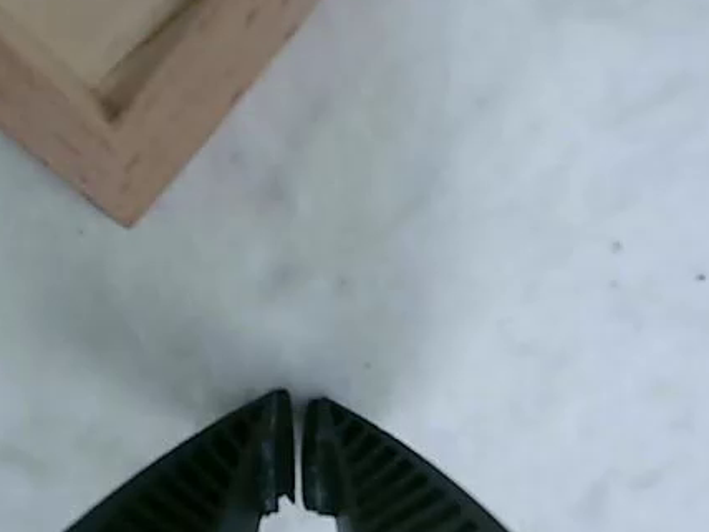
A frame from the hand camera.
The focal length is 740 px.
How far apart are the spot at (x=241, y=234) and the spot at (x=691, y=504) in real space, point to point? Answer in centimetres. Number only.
8.6
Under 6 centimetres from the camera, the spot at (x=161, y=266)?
No.
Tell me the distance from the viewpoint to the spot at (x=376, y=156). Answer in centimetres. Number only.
10.3
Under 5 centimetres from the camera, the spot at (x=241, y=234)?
No.
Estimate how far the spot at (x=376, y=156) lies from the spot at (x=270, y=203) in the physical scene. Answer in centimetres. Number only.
1.6
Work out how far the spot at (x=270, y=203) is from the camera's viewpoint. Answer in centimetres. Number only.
10.5
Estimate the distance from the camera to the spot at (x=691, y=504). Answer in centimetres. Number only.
12.4
